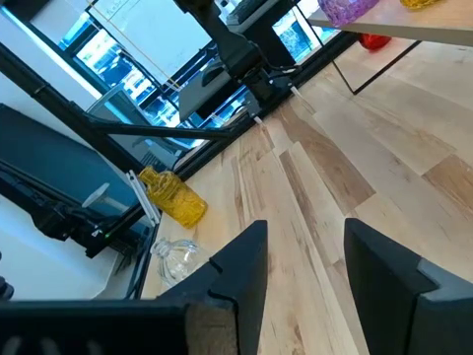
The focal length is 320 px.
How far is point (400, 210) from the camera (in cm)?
31.2
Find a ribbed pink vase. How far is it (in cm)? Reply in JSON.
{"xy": [341, 15], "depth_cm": 34.0}
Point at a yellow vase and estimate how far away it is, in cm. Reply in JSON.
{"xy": [172, 195], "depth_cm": 56.8}
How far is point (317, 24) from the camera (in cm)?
43.1
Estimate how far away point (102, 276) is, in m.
3.100
